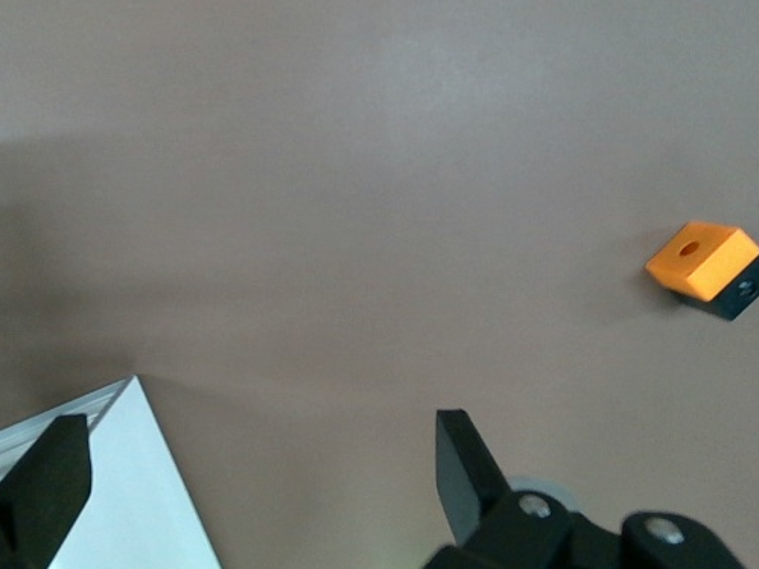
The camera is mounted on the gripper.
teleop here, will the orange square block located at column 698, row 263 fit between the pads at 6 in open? Yes.
